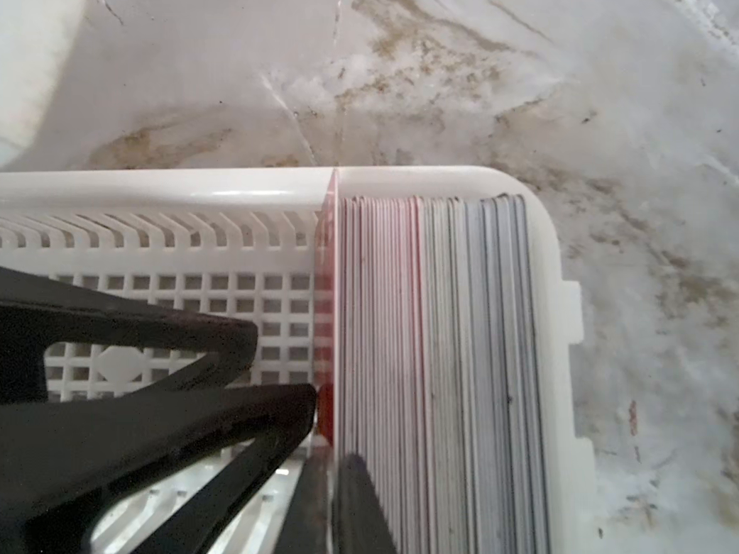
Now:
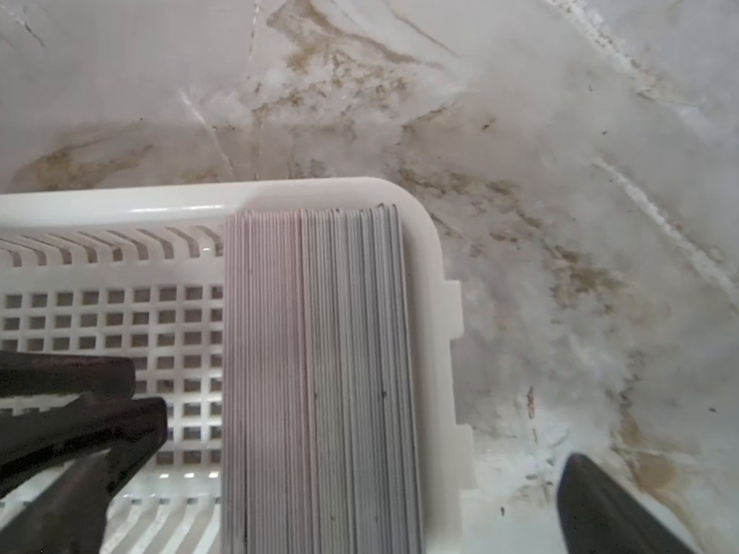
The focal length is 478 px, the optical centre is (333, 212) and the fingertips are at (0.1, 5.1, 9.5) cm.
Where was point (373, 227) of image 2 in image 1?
[498, 218]
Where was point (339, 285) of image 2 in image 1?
[460, 279]
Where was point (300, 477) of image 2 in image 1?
[415, 483]
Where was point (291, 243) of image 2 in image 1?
[407, 231]
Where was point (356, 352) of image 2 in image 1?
[478, 352]
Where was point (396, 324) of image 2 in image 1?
[523, 324]
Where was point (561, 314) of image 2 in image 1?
[668, 325]
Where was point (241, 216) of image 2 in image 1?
[352, 201]
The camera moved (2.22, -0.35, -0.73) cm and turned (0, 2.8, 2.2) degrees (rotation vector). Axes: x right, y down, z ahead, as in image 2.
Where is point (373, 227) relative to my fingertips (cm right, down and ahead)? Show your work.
Match in image 1: (498, 218)
Lens distortion: small
Without the rotation = (498, 218) rotated by (0, -2.8, -2.2) degrees = (472, 212)
Shift in x = 472 - 373 = 99 px
Pixels from centre = 472 - 333 = 139 px
Depth = (focal length * move right - pixels from centre * move ahead) / shift = (478 * 2.22 - 139 * (-0.73)) / 99 = (1061.16 - (-101.47)) / 99 = 1162.63 / 99 = 11.7 cm
Right of the camera = (x - centre x) * depth / focal length = (373 - 333) * 11.7 / 478 = 1.0 cm
Down from the camera = (y - centre y) * depth / focal length = (227 - 212) * 11.7 / 478 = 0.4 cm
Offset = (right, down, depth) - fingertips = (1.0, 0.4, 11.7) - (0.1, 5.1, 9.5) = (0.9, -4.7, 2.2) cm
Between the fingers? no
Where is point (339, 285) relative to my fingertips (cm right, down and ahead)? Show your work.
Match in image 1: (460, 279)
Lens distortion: small
Without the rotation = (460, 279) rotated by (0, -2.8, -2.2) degrees = (438, 274)
Shift in x = 438 - 339 = 99 px
Pixels from centre = 438 - 333 = 105 px
Depth = (focal length * move right - pixels from centre * move ahead) / shift = (478 * 2.22 - 105 * (-0.73)) / 99 = (1061.16 - (-76.65)) / 99 = 1137.81 / 99 = 11.5 cm
Right of the camera: about 0.1 cm
Down from the camera: about 1.6 cm
Offset = (right, down, depth) - fingertips = (0.1, 1.6, 11.5) - (0.1, 5.1, 9.5) = (0.0, -3.5, 2.0) cm
Between the fingers? no
